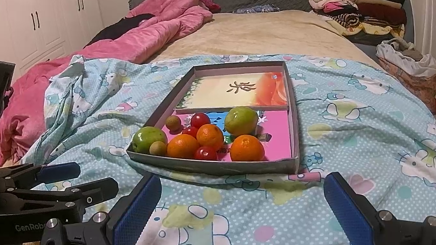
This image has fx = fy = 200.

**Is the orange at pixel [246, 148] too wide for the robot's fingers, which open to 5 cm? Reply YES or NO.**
NO.

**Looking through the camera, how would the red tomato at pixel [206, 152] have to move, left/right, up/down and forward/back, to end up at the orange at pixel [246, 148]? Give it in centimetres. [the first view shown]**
4.7 cm to the right; 0.7 cm up; 0.9 cm back.

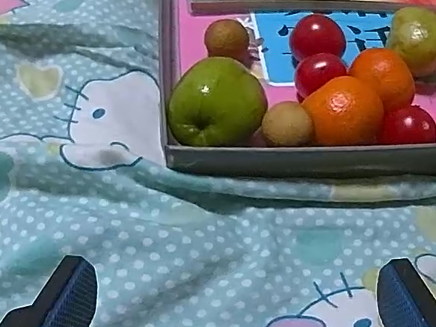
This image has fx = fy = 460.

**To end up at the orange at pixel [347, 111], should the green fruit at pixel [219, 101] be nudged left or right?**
Right.

